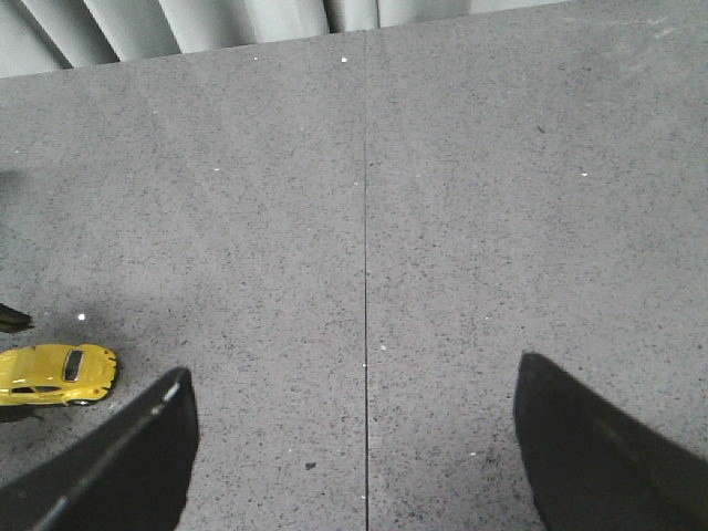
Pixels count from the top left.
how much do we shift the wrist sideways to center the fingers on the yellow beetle 9.4 in left
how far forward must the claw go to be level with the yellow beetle 10.1 in
